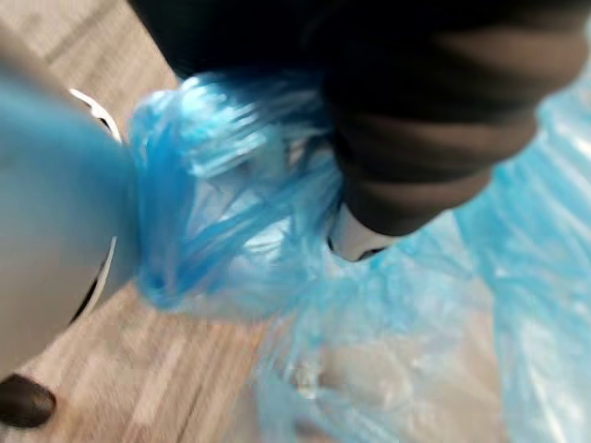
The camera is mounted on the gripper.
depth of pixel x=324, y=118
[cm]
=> ~7.5 centimeters
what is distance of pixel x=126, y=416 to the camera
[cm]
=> ~51.6 centimeters
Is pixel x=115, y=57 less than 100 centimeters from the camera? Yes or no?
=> yes
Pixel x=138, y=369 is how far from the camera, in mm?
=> ~530 millimeters
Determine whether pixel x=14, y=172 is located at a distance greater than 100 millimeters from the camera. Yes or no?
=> no
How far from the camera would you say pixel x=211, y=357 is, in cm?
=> ~59.5 centimeters
